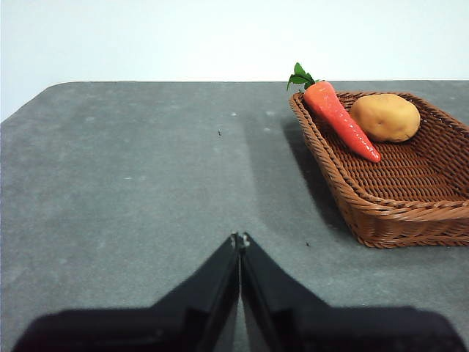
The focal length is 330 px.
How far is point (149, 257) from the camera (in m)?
0.286
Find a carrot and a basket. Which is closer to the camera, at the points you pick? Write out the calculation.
Carrot: at (319, 95), depth ≈ 44.6 cm
Basket: at (414, 179), depth ≈ 38.5 cm
Comparison: 38.5 < 44.6
Closer to the camera: basket
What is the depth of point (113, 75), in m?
0.708
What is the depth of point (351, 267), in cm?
28.4
